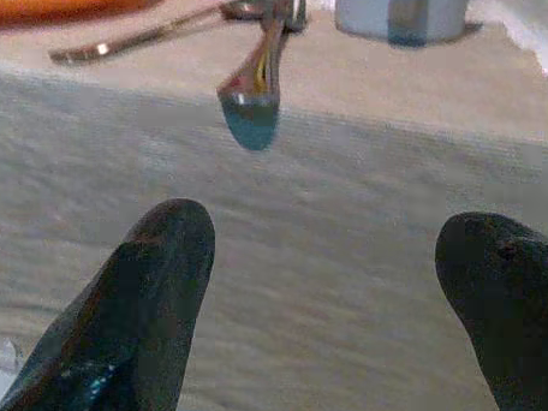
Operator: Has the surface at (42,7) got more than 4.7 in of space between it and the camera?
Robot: Yes
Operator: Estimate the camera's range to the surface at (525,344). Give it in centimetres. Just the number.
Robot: 7.1
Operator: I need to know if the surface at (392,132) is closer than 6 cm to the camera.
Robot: No
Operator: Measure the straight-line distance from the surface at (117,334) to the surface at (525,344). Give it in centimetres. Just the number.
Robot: 5.7
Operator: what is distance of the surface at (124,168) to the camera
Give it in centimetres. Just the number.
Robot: 19.7
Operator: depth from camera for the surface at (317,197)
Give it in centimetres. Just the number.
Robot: 18.0
